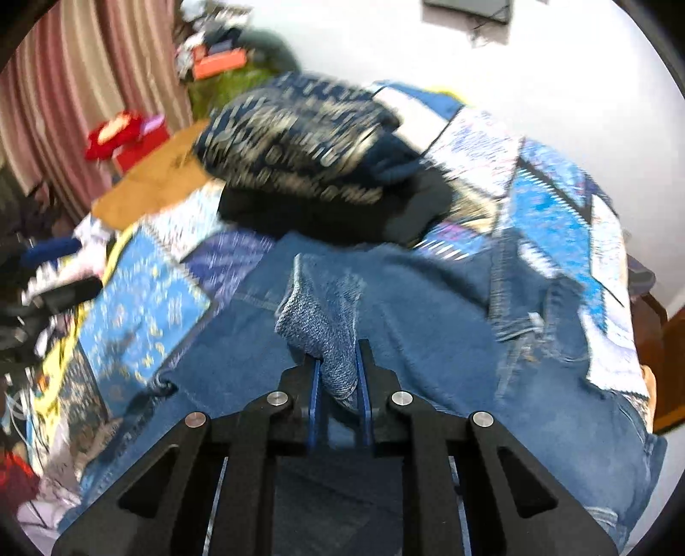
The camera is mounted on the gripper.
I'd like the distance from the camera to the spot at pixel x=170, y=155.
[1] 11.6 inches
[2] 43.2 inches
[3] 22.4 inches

[3]

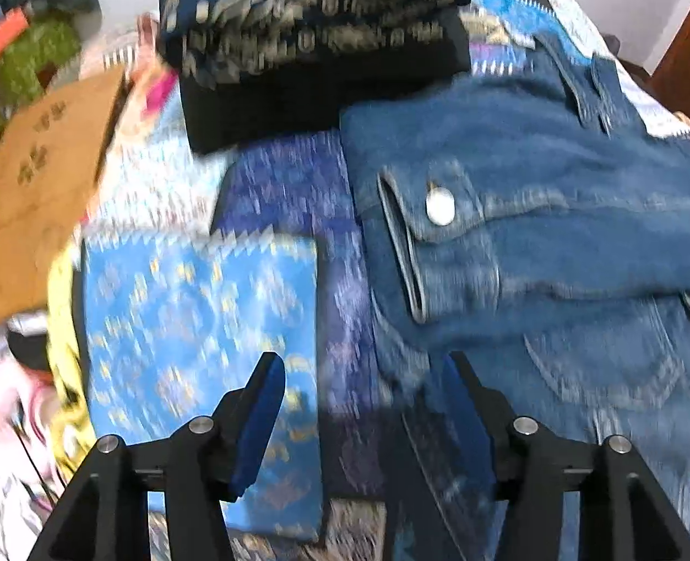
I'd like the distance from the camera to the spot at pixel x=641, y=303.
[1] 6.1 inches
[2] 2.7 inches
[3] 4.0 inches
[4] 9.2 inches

[1]

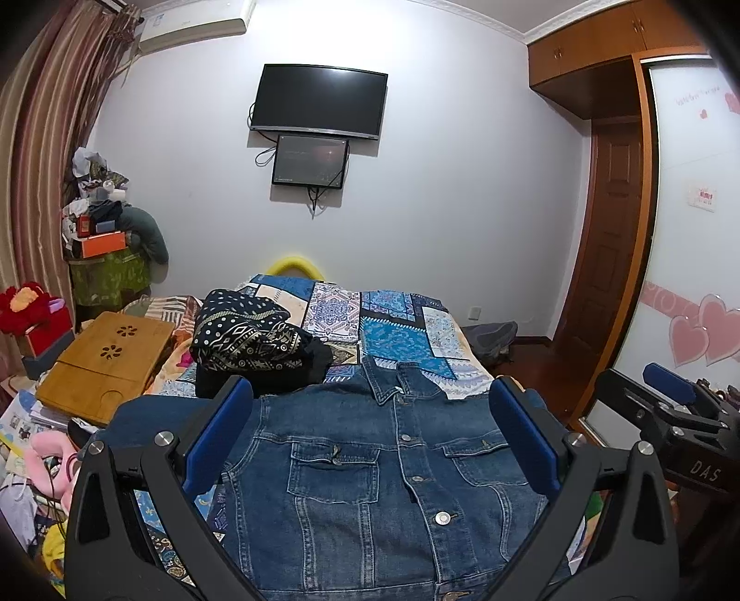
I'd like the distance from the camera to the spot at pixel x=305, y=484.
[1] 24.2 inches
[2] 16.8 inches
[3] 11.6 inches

[3]

